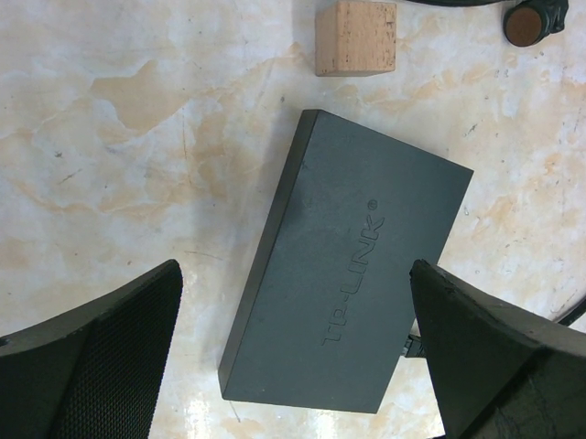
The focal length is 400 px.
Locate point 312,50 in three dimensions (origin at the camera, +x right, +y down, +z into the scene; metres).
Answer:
(0.010, -0.087, 0.204)

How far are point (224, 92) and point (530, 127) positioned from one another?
19.7cm

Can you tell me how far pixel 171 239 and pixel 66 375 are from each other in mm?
135

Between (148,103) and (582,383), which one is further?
(148,103)

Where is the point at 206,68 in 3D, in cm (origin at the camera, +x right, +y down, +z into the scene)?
(-4.2, -7.4, 19.2)

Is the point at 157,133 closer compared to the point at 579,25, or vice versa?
the point at 157,133

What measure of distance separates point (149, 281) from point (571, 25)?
28.9 cm

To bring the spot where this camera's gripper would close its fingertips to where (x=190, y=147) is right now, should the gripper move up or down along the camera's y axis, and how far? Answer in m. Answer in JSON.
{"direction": "up", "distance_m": 0.055}

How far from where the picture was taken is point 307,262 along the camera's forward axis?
20.4cm

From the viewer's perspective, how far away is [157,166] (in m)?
0.20

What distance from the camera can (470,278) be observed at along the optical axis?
271 mm

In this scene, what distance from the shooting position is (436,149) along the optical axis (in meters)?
0.24

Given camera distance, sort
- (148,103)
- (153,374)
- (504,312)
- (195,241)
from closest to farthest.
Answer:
1. (504,312)
2. (153,374)
3. (148,103)
4. (195,241)

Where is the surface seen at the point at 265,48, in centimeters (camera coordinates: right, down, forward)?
(-1.4, -8.6, 19.7)

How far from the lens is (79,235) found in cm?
19.4

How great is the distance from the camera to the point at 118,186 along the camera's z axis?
0.635 ft

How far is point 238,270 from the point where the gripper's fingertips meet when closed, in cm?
8.0

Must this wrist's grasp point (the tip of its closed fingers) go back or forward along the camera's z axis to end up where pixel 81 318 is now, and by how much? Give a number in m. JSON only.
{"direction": "back", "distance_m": 0.059}

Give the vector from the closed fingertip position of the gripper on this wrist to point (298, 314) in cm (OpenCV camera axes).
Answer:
(0.1, 3.1, 6.1)

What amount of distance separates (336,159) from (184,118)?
0.08m

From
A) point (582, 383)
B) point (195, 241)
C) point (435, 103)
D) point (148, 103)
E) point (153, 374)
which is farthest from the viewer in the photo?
point (435, 103)

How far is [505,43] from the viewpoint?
0.770 ft

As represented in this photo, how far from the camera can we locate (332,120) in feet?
0.62

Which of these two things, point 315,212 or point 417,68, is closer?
point 315,212

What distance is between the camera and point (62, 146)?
18.3 cm

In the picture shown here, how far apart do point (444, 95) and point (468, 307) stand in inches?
6.64

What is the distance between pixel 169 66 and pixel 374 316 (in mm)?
170
